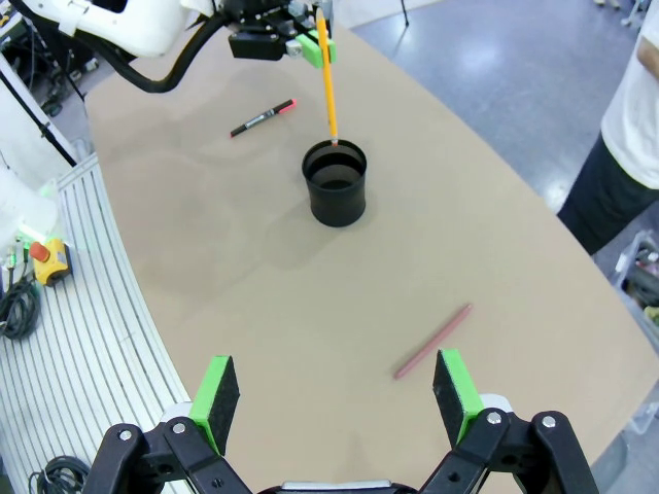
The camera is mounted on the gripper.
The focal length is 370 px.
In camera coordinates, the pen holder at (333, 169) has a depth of 51.2 centimetres.
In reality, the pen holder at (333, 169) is 7.1 centimetres wide.
